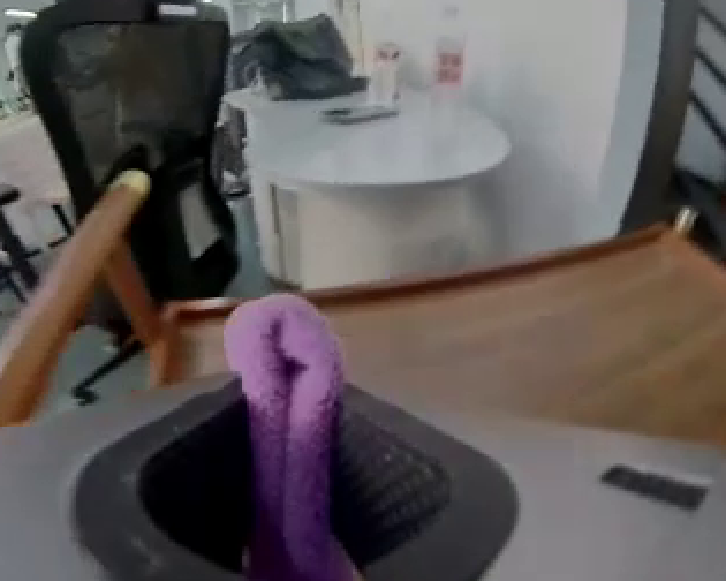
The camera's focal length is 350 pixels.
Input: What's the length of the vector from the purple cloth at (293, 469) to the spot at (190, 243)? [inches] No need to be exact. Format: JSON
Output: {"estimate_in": 26}
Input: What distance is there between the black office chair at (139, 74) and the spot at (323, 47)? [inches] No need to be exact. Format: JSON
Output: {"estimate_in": 23}
